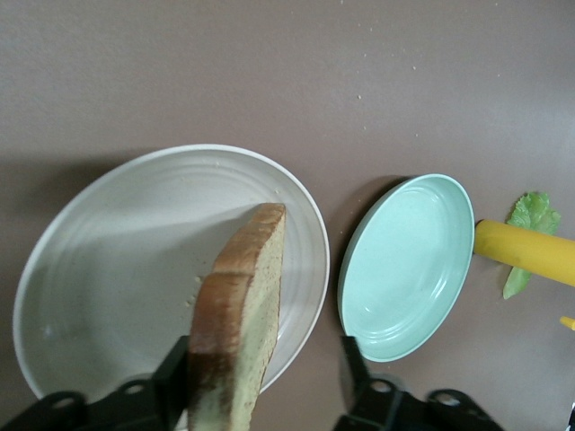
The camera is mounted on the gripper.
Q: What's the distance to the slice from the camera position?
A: 123 mm
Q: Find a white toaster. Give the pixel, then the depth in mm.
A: white toaster not found
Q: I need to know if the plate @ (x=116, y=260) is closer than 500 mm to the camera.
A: yes
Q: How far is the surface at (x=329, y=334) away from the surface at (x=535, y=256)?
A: 260 mm
